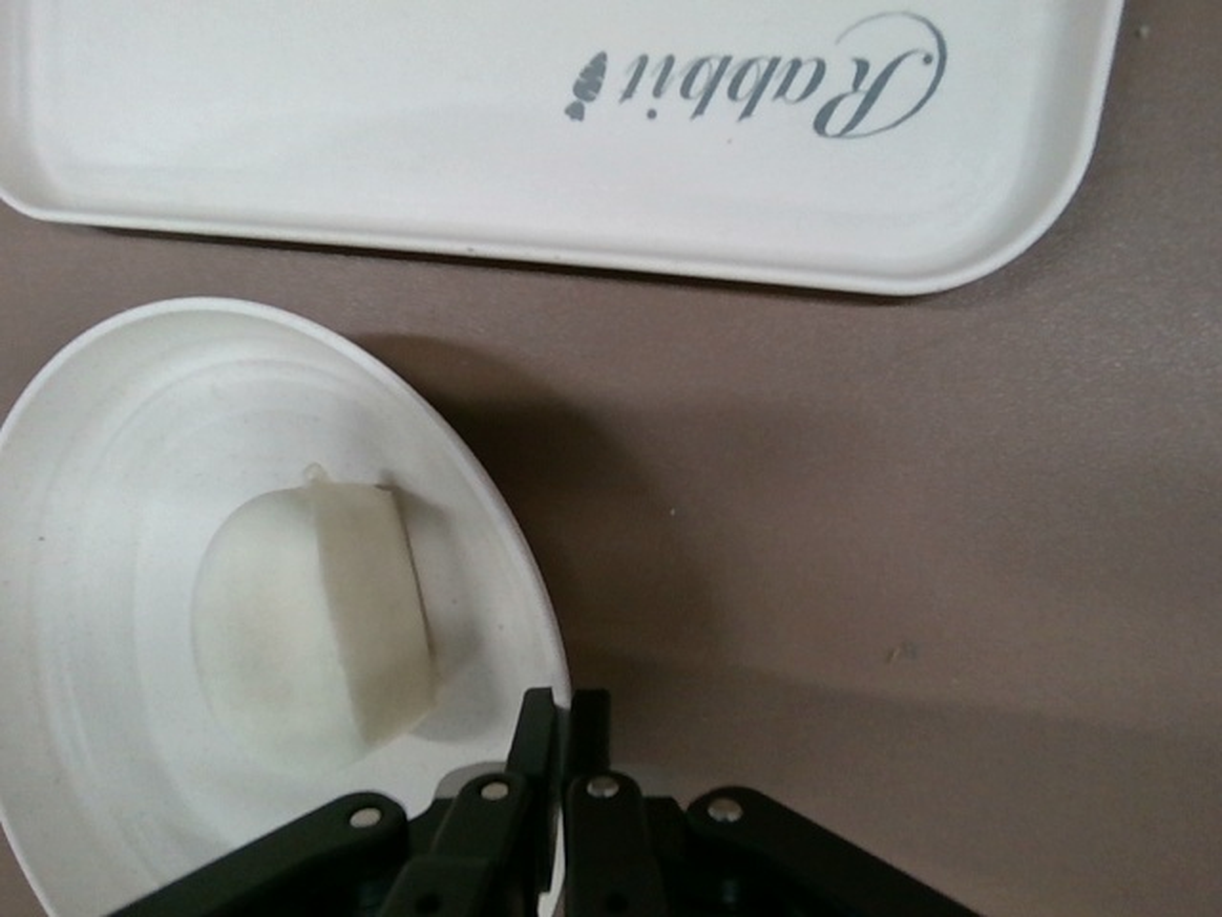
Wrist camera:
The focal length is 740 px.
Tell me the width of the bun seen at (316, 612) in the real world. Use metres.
0.051 m.

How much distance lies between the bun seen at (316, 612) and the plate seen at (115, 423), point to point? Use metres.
0.083 m.

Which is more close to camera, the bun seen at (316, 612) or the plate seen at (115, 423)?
The bun.

